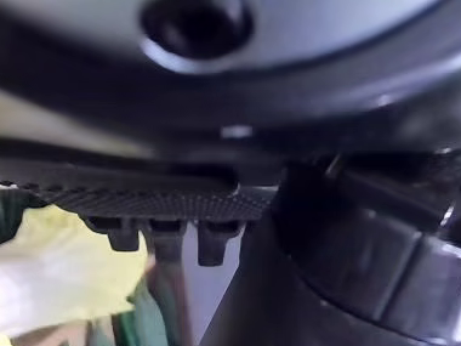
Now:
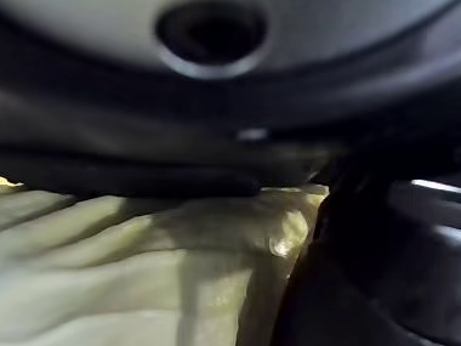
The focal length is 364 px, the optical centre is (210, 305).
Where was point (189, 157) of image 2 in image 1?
moved
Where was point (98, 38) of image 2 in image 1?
moved
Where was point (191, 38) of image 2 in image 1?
on the gripper
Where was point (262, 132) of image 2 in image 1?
on the gripper
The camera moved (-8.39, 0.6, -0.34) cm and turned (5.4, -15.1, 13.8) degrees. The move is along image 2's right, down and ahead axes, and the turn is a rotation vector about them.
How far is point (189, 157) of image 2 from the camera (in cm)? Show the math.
Match in image 1: it moved, so can't triangulate
Depth: about 5.5 cm
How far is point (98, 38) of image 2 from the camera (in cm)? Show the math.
Match in image 1: it moved, so can't triangulate
Depth: about 3.9 cm
